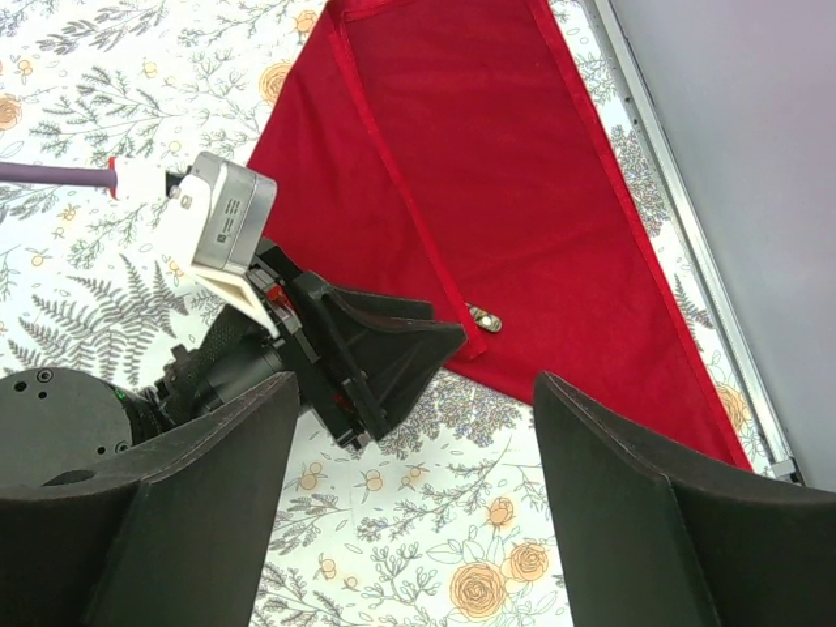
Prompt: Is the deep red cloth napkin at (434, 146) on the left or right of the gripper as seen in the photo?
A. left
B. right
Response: B

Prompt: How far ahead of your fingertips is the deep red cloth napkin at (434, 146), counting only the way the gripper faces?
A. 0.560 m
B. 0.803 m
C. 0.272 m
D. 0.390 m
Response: C

